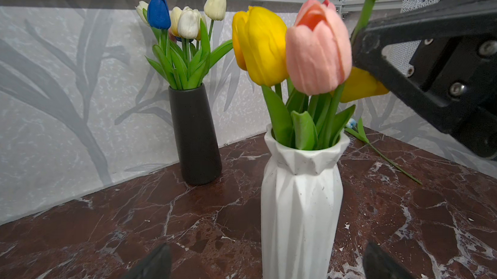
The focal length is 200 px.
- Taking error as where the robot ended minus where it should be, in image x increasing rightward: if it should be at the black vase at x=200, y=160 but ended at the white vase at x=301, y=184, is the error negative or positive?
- Positive.
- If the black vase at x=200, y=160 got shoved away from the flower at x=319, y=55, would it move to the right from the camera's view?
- No.
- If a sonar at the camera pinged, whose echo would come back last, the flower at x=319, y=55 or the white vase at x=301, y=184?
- The white vase.
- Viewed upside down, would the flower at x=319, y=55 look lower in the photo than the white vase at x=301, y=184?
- Yes.
